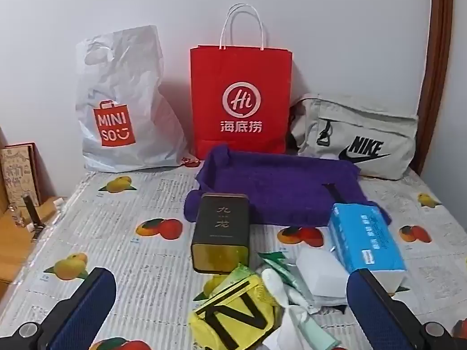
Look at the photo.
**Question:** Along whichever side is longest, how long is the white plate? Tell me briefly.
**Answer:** There isn't a white plate in this view.

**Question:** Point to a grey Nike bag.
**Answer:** column 358, row 135

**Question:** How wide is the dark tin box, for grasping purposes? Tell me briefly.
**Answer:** Looks like 3.0 in.

